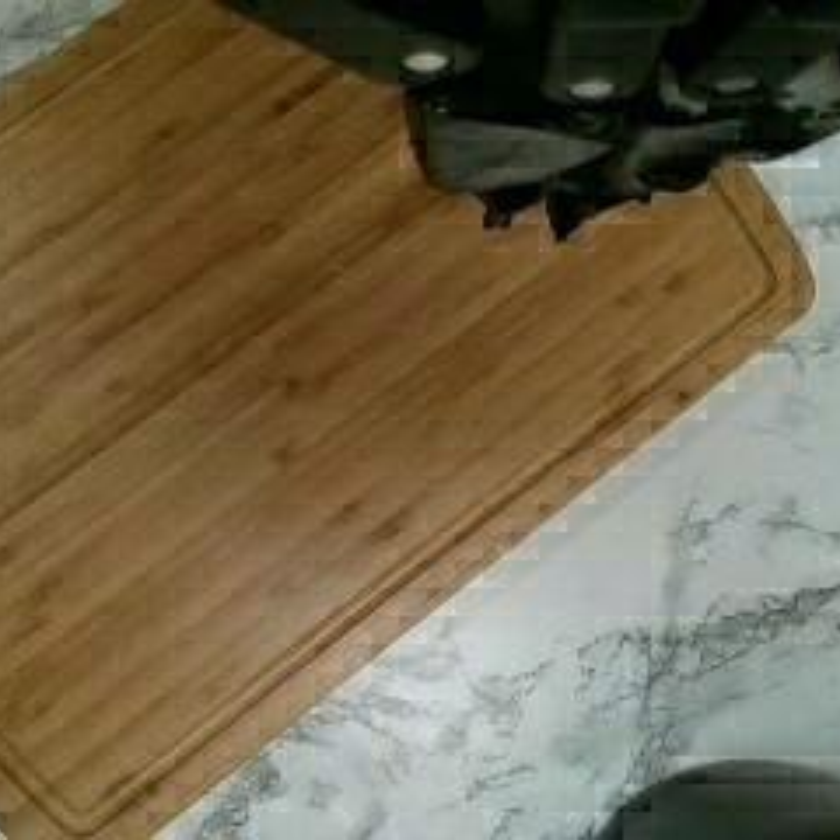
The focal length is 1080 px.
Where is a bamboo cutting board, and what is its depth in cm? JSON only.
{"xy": [201, 404], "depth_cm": 45.1}
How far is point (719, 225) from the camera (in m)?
0.463
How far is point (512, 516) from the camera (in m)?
0.442
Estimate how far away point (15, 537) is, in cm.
44.5
